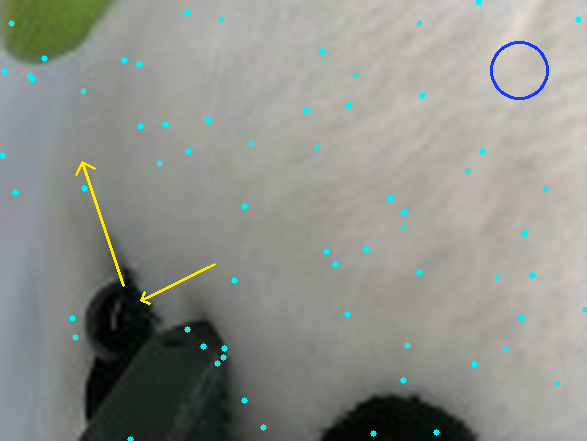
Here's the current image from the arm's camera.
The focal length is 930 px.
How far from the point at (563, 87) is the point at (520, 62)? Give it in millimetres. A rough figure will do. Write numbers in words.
Five millimetres
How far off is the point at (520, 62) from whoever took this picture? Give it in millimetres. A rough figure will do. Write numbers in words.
Eighty-six millimetres
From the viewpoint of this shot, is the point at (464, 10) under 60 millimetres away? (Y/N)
N
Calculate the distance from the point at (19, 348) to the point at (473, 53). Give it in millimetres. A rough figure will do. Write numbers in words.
One hundred seventy millimetres
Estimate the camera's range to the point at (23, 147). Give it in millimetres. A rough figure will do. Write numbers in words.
Two hundred fifty-nine millimetres
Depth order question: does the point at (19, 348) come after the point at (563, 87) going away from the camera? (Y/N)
Y
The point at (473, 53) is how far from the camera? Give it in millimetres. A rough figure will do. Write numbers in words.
Eighty-six millimetres
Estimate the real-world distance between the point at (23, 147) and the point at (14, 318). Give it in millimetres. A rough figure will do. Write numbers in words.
Fifty-one millimetres
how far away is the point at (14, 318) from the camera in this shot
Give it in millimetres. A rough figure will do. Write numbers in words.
Two hundred thirty-two millimetres
